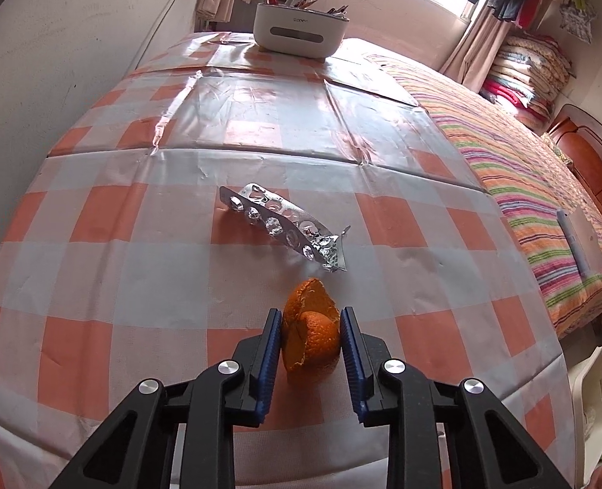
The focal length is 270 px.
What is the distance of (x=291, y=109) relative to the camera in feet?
0.986

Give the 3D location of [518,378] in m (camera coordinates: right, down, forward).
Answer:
(0.182, 0.111, 0.144)

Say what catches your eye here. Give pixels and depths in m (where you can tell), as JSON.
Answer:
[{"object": "orange peel", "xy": [310, 330], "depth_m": 0.100}, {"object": "checked tablecloth", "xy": [136, 272], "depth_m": 0.138}, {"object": "empty silver blister pack", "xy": [282, 224], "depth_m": 0.164}, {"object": "cream bin", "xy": [588, 404]}]

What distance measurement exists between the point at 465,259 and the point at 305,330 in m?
0.185

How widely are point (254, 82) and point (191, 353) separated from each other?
370 mm

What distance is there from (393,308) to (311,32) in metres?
0.556

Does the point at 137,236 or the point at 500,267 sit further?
the point at 500,267

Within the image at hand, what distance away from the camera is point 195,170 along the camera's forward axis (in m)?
0.200

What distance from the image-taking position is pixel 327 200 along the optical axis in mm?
211

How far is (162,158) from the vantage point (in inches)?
7.94

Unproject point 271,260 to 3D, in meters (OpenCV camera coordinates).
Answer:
(-0.018, 0.010, 0.166)

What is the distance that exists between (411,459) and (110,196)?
230mm

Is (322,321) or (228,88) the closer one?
(322,321)

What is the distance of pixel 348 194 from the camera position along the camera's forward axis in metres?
0.221

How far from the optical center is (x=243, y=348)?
90mm

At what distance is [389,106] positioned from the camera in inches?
15.65

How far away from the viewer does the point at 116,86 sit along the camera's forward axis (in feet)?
0.924
